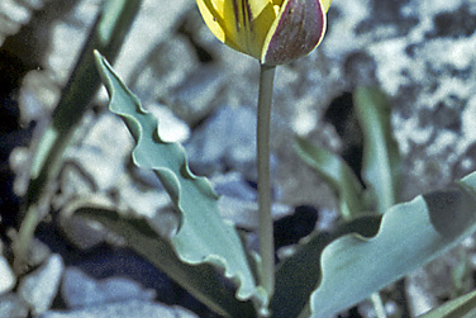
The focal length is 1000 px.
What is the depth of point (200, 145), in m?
0.39
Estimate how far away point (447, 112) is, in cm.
35.7
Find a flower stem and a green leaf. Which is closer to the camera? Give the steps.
Flower stem: at (265, 179), depth ≈ 27.7 cm
Green leaf: at (110, 15), depth ≈ 32.1 cm
Depths: 27.7 < 32.1
Closer: flower stem
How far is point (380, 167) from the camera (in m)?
0.34
